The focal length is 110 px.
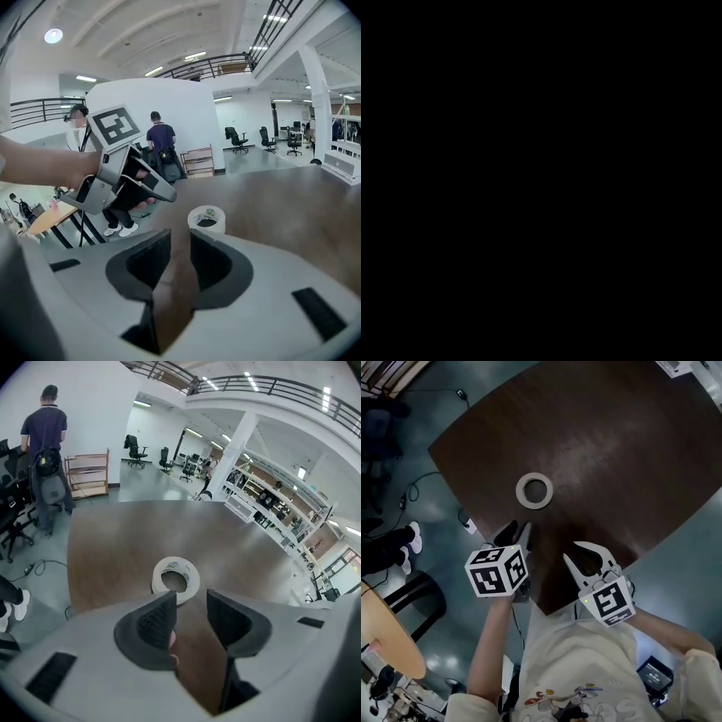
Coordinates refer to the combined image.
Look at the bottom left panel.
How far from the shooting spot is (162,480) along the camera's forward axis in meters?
3.146

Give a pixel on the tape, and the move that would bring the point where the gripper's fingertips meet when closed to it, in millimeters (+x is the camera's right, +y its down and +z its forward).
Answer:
(175,578), offset (-35, 51, 178)

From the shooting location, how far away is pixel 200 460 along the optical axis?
531.5cm

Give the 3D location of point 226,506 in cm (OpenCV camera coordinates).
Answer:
(40.0, -30.8, 84.9)

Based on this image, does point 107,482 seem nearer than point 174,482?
Yes

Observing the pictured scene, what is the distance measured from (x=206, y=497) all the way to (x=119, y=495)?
1.737 meters

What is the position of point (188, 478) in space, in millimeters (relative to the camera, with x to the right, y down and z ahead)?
(348, -3049, 4725)

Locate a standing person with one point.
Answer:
(46, 438)

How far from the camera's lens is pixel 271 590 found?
0.352 meters

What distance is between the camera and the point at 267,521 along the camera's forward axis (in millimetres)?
4389

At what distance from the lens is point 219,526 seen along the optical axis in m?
0.571

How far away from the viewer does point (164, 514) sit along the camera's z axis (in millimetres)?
486

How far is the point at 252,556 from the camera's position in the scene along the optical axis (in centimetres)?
47.9

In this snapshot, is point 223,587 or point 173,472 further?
point 173,472

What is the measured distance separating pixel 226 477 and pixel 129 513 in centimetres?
238.3

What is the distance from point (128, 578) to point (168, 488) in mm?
3019

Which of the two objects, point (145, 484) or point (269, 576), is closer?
point (269, 576)

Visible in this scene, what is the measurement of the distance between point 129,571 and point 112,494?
213.9 cm

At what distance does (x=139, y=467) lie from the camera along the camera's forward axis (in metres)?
3.421
